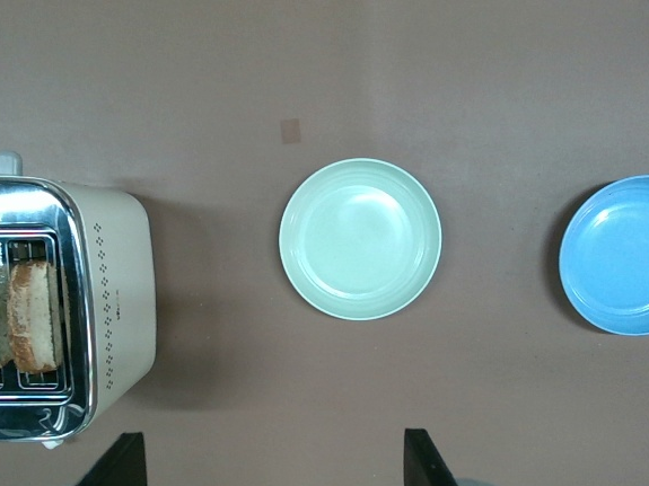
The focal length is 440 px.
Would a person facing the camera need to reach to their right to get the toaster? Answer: yes
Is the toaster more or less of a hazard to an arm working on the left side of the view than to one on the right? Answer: more
